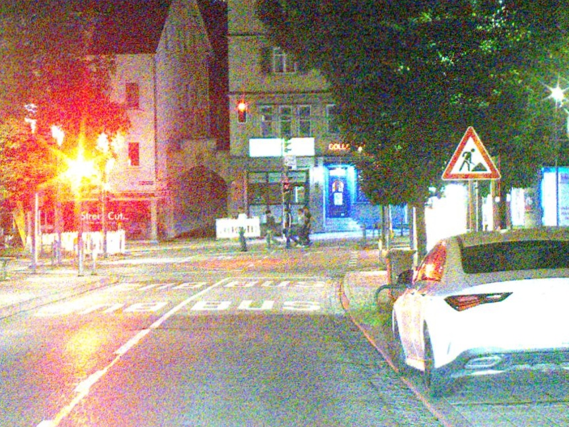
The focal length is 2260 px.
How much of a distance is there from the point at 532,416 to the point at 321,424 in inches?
68.3

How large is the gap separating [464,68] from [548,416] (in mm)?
15954

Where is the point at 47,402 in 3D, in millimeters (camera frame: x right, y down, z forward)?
(-2114, 1679, 20154)

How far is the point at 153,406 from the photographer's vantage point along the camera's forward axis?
2009cm

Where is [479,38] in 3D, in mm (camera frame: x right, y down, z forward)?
(2854, -2546, 33437)

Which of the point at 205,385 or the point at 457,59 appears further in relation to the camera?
the point at 457,59

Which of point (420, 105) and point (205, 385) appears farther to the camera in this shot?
point (420, 105)

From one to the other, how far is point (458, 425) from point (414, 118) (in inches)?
616

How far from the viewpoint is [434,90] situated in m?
33.6

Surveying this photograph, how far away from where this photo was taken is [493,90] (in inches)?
1330

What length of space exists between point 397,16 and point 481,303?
50.3 ft

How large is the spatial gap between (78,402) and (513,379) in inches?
155

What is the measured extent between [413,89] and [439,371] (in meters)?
13.6

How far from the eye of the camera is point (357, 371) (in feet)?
81.3

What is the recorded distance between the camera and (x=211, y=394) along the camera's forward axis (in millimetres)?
21097

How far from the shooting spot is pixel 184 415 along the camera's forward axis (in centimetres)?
1873

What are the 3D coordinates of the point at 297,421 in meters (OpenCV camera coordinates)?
(0.11, 1.72, 18.79)

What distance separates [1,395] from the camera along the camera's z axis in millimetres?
21057

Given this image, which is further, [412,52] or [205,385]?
[412,52]

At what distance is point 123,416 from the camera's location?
18.7 meters

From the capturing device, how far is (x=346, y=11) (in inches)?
1355
